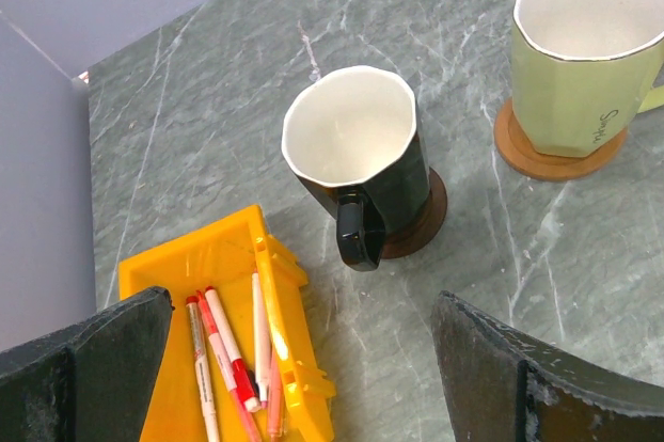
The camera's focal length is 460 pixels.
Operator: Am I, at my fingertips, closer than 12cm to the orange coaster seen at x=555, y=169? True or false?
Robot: False
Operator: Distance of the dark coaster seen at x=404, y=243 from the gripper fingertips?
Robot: 21cm
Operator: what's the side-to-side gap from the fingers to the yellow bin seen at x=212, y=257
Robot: Left 8cm
